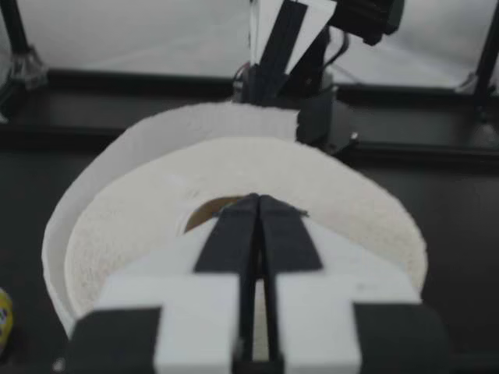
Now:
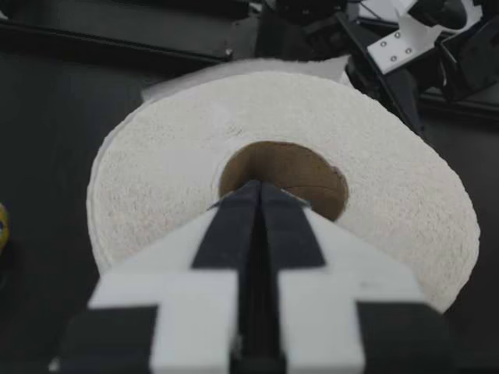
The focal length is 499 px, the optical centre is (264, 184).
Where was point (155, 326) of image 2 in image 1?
on the gripper
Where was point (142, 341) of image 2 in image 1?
on the gripper
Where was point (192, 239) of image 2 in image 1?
moved
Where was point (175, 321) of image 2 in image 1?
on the gripper
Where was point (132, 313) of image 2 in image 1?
on the gripper
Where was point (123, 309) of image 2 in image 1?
on the gripper
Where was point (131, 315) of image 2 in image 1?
on the gripper
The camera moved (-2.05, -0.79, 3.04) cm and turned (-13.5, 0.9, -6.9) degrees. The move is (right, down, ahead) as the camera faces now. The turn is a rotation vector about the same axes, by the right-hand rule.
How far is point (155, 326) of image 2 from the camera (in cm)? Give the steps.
Same point in image 1: it moves with the camera, so can't triangulate
Depth by eye ≈ 6.0 cm
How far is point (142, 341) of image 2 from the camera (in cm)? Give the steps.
Same point in image 1: it moves with the camera, so can't triangulate
Depth by eye ≈ 5.8 cm
